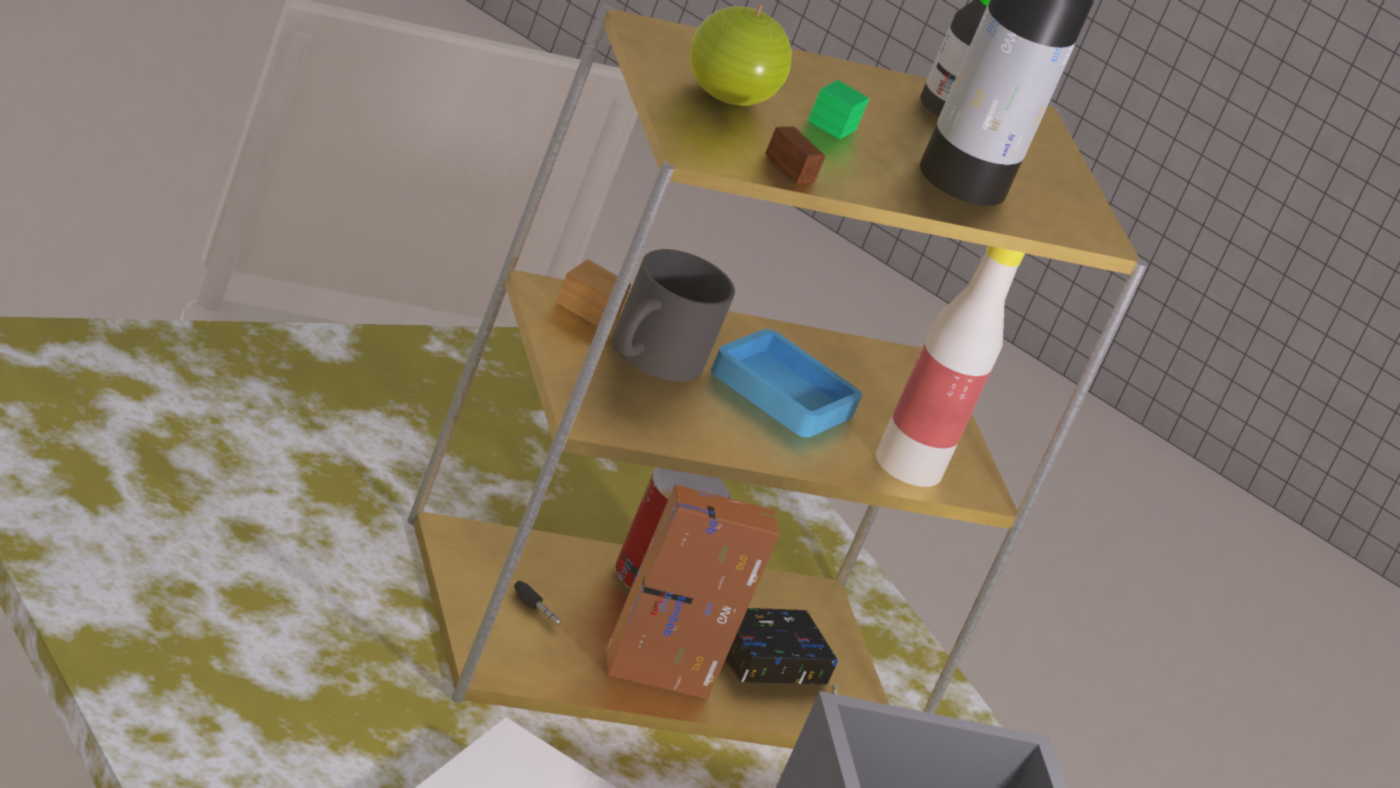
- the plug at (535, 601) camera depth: 3.4 meters.
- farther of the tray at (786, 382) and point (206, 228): Point (206, 228).
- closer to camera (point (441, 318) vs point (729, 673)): Point (729, 673).
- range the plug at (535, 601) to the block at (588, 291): 0.3 meters.
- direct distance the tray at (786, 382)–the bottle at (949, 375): 0.2 meters.
